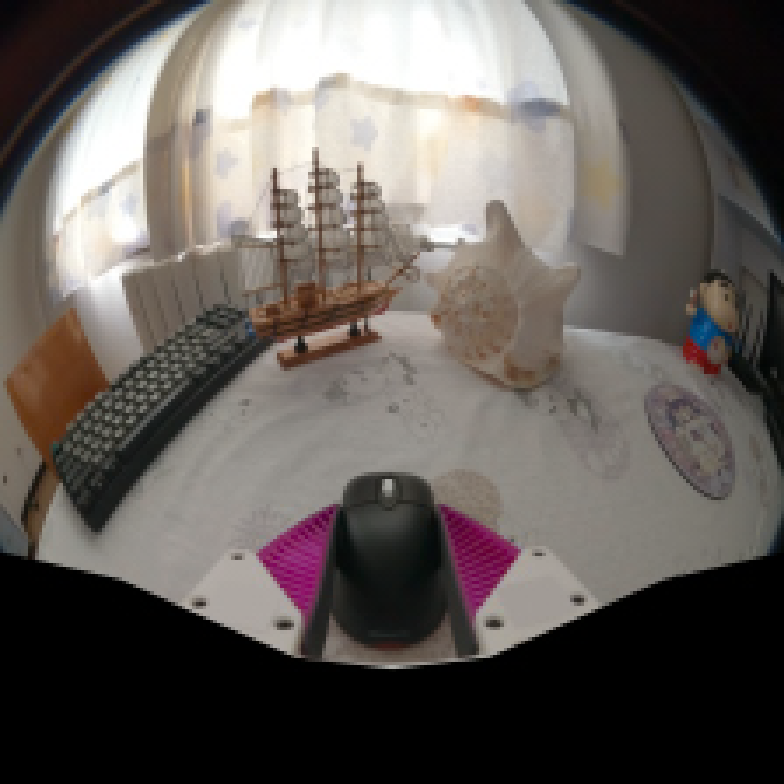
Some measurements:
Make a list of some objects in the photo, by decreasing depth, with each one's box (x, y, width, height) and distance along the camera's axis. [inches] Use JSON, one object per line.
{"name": "white radiator", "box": [122, 242, 123, 112], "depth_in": 24.4}
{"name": "wooden model sailing ship", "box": [231, 150, 189, 218], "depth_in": 12.6}
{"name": "white conch shell", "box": [427, 200, 154, 188], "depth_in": 12.0}

